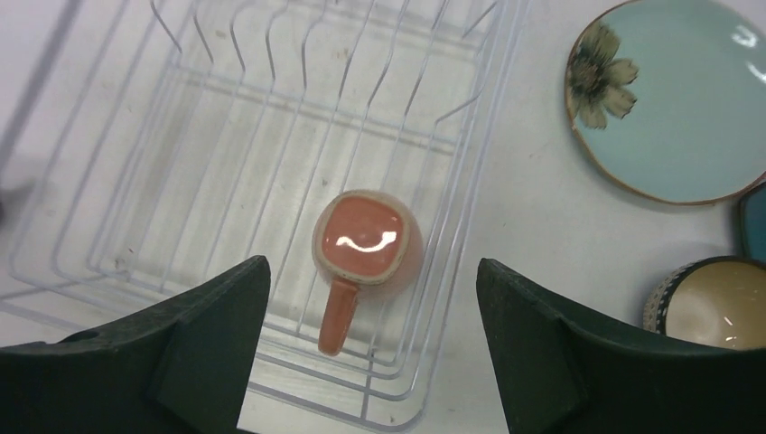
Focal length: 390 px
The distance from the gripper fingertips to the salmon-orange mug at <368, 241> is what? about 6.7 centimetres
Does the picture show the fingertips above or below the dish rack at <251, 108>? below
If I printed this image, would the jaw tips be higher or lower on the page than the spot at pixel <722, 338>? higher
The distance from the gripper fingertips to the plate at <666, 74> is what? about 37.6 centimetres
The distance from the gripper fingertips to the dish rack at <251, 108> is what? about 28.2 centimetres
